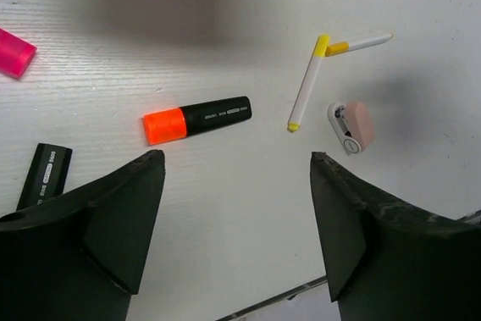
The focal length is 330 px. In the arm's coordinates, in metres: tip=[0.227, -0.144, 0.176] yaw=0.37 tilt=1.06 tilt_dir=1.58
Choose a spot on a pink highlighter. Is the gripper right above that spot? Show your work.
Pink highlighter: at (8, 54)
Spot straight below the gripper: (140, 150)
Offset right in the image ≈ -0.097 m
Offset up in the image ≈ 0.068 m
Image right, in the arm's axes = (cos(yaw), sin(yaw)) = (cos(0.37), sin(0.37)) = (0.932, 0.362)
Image up, in the arm's axes = (-sin(yaw), cos(yaw)) = (-0.362, 0.932)
Move = offset right × image right + offset up × image up = -0.097 × (0.932, 0.362) + 0.068 × (-0.362, 0.932) = (-0.115, 0.028) m
New position = tip + move = (0.227, -0.144) + (-0.115, 0.028) = (0.112, -0.116) m
Length of the move = √((-0.115)² + 0.028²) = 0.118 m
Lined up (within 0.02 m)? 0.118 ≥ 0.02, so no
